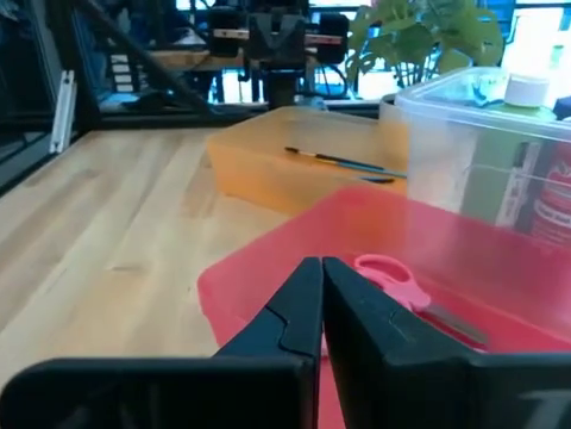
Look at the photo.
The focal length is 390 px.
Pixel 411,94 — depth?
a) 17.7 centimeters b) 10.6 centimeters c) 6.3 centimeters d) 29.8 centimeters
d

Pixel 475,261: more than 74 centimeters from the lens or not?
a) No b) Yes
a

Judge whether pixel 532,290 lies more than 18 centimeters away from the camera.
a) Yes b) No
a

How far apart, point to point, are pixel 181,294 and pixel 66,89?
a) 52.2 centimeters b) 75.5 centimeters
a

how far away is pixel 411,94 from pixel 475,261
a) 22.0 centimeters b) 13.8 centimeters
b

